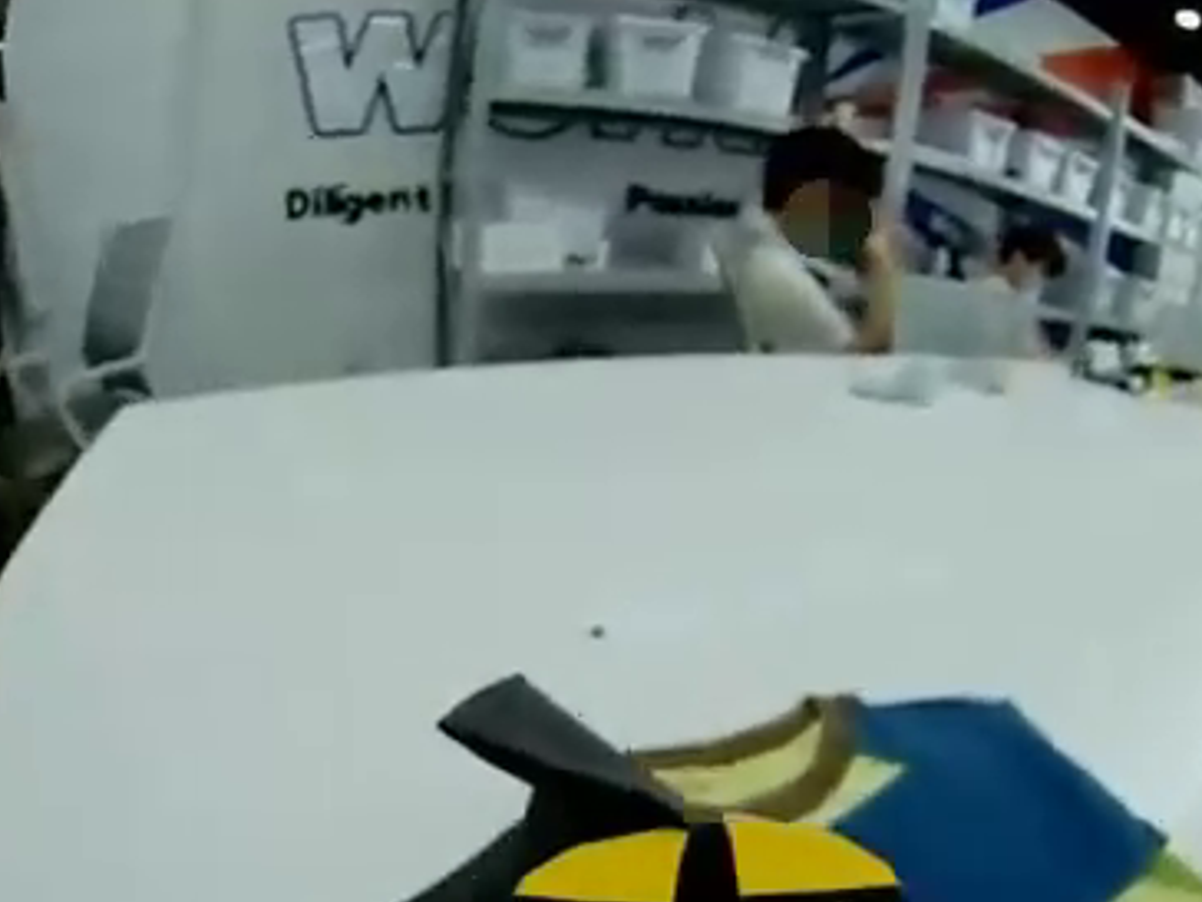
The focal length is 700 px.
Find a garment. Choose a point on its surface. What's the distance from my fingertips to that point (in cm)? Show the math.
Where the fingertips would meet: at (683, 775), depth ≈ 12.4 cm
Garment: at (790, 315), depth ≈ 139.2 cm
Forward = object depth - fingertip depth = 139.2 - 12.4 = 126.8 cm
Right of the fingertips ≈ 19.4 cm
Down from the fingertips ≈ -43.7 cm
Total distance = √(forward² + right² + down²) = √(126.8² + 19.4² + (-43.7)²) = 135.5 cm
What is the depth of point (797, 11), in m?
2.265
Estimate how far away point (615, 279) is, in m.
1.987
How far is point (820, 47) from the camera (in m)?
2.490
